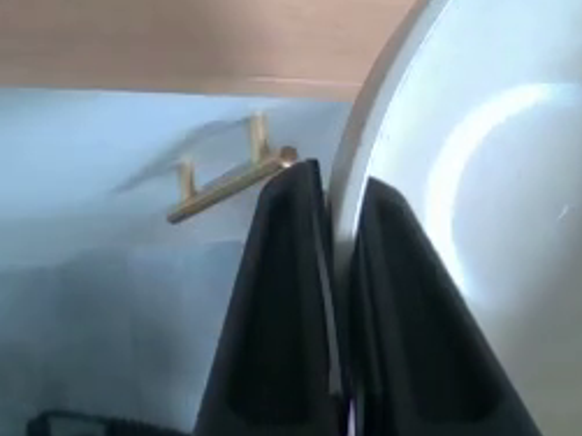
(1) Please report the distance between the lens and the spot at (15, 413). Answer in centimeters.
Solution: 88.4 cm
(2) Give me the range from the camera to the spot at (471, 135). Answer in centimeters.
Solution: 17.0 cm
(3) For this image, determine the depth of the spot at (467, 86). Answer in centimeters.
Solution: 16.2 cm
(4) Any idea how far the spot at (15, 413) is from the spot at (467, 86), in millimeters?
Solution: 852 mm
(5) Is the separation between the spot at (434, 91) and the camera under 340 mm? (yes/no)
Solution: Yes
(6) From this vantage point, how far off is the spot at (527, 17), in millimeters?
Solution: 156 mm
